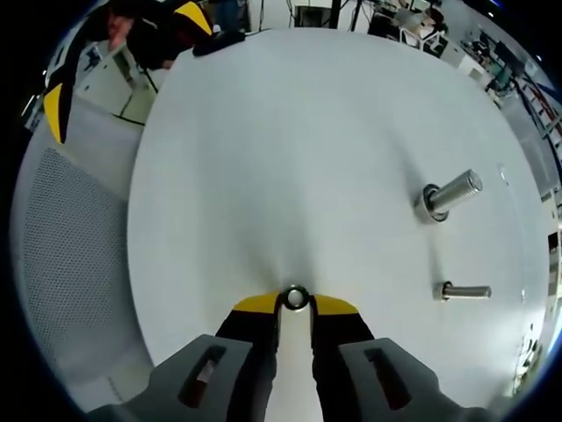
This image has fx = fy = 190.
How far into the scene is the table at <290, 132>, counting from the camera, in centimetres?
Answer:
15.7 cm
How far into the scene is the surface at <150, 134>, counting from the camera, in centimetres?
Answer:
16.4 cm
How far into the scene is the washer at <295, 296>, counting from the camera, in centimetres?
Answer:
11.7 cm
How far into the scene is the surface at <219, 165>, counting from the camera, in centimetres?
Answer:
14.7 cm
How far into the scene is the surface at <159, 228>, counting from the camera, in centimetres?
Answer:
13.1 cm
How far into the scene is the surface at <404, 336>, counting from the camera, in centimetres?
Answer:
10.5 cm
